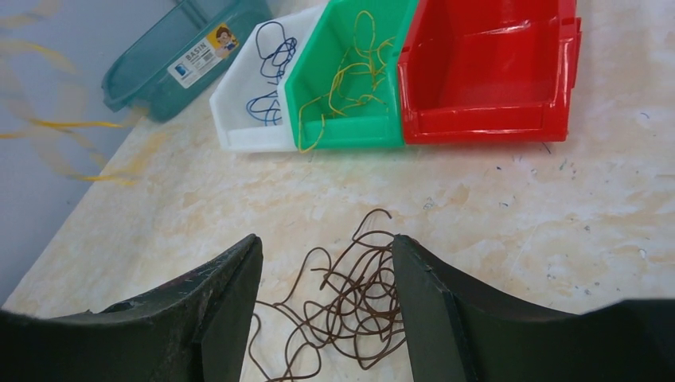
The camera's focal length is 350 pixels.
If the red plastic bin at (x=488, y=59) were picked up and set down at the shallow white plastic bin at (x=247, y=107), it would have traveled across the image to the left.
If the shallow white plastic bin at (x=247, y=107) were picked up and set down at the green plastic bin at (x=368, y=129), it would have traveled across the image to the right.
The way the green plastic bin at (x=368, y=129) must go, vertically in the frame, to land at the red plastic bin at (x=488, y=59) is up.
